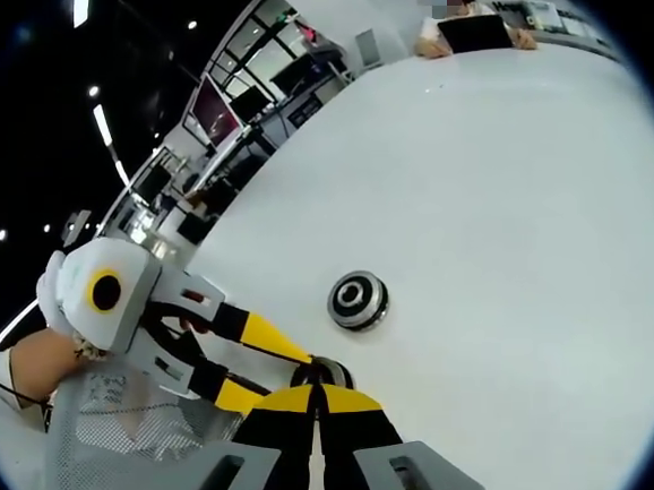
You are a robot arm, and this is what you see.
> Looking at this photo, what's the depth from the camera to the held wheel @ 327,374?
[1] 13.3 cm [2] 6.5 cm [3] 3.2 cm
1
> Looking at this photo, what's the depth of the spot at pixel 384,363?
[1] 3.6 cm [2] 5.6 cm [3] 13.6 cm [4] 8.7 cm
3
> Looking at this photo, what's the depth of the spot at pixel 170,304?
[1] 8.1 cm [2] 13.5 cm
2
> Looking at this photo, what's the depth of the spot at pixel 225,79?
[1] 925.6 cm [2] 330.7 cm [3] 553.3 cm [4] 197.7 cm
2
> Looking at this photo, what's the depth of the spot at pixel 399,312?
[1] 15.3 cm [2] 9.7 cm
1
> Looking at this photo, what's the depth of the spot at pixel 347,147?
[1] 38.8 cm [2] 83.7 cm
1
